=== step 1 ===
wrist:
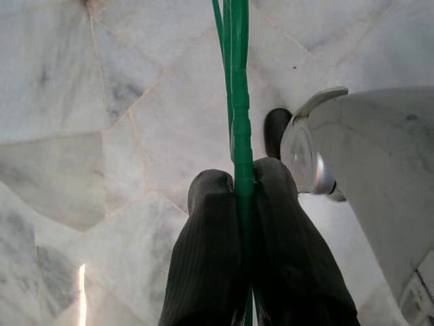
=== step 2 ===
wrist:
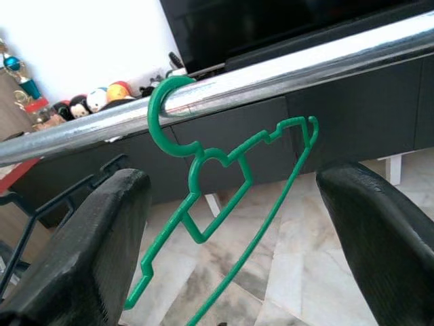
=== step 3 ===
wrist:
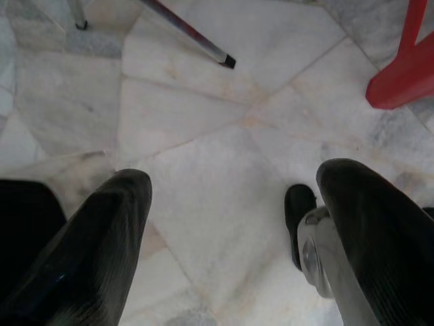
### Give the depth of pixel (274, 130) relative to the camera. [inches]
25.5

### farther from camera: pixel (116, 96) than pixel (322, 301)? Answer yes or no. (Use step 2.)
Yes.

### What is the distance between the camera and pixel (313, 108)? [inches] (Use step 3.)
25.0

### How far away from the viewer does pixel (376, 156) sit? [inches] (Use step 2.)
36.4

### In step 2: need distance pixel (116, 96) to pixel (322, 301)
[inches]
42.4

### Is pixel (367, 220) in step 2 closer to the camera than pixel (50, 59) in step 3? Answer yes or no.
Yes.

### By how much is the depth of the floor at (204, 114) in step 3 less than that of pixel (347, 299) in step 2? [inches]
6.5

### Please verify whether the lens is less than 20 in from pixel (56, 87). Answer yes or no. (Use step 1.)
No.

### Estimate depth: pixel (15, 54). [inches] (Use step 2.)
47.2

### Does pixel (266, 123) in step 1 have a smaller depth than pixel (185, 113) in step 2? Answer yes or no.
No.

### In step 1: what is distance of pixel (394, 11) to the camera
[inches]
21.6

